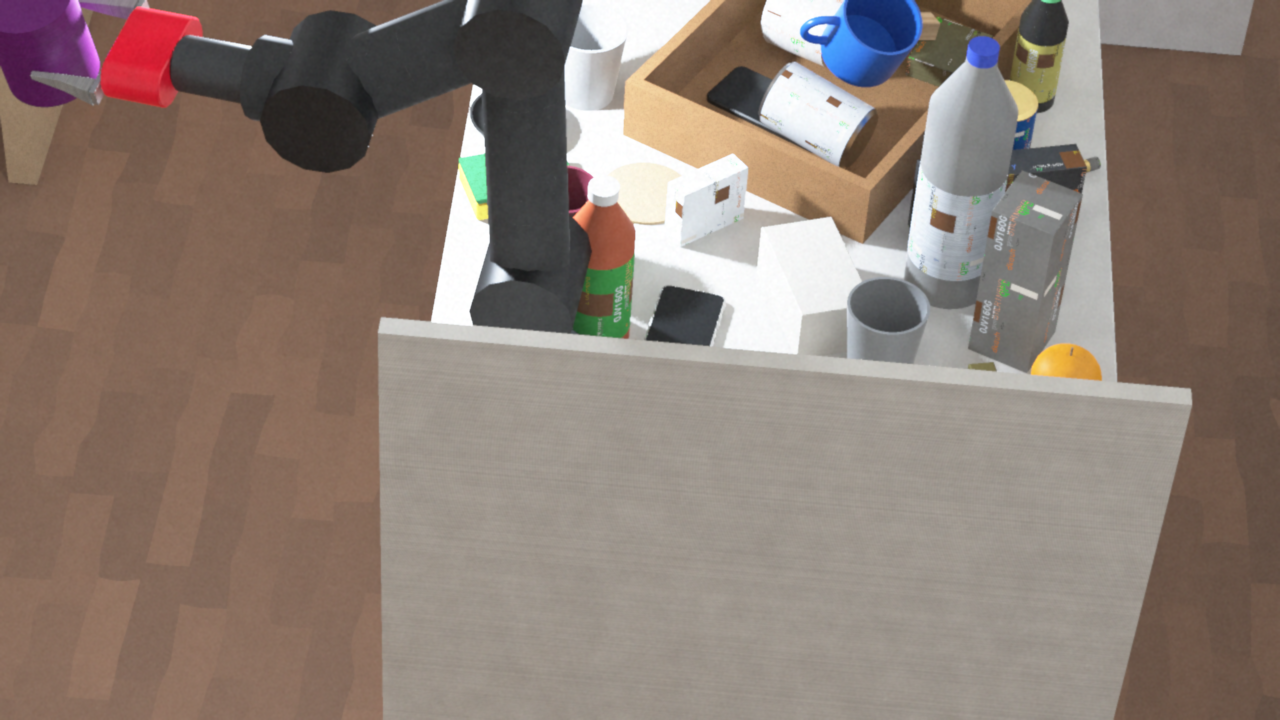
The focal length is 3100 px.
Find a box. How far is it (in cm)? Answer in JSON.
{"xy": [706, 200], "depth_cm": 321.0}
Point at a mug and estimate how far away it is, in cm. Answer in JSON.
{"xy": [866, 39], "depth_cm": 337.8}
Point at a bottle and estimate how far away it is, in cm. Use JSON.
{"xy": [606, 263], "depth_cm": 302.5}
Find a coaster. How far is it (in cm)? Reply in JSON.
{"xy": [644, 191], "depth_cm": 328.6}
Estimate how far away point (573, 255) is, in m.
2.96
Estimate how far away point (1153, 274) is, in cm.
454.2
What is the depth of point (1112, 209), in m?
4.64
